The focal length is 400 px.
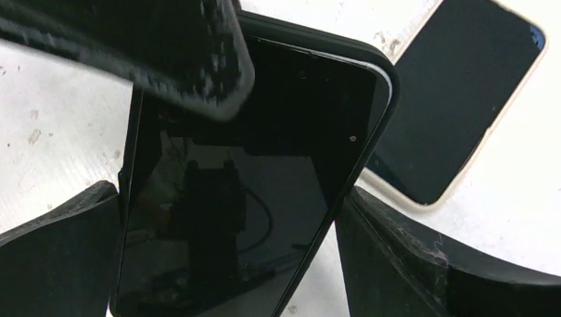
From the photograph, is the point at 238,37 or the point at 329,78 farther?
the point at 329,78

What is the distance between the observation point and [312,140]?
120mm

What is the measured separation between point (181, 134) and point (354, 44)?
0.179 feet

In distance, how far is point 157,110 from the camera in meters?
0.110

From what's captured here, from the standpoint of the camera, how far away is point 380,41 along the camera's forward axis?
28.6 cm

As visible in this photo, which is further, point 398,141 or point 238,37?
point 398,141

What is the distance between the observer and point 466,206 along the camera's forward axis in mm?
266

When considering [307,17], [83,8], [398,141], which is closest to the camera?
[83,8]

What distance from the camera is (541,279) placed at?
2.89 inches

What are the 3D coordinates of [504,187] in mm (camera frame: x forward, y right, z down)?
(269, 140, 18)

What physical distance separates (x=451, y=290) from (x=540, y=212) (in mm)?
228

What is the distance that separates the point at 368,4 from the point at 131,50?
0.254m

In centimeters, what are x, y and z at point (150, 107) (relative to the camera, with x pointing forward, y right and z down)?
(11.0, -3.7, -1.4)

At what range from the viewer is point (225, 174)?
12.4cm

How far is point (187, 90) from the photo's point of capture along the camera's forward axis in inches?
3.12

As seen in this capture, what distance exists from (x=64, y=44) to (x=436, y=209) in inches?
9.63

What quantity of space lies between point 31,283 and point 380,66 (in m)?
0.099

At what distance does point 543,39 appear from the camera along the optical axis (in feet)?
0.913

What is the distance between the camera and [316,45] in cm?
10.6

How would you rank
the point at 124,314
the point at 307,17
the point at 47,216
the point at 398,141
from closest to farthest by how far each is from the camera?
the point at 47,216, the point at 124,314, the point at 398,141, the point at 307,17

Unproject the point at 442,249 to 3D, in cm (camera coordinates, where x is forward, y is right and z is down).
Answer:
(9.2, 3.5, 2.0)

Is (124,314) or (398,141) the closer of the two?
(124,314)

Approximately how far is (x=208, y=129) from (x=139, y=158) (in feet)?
0.079
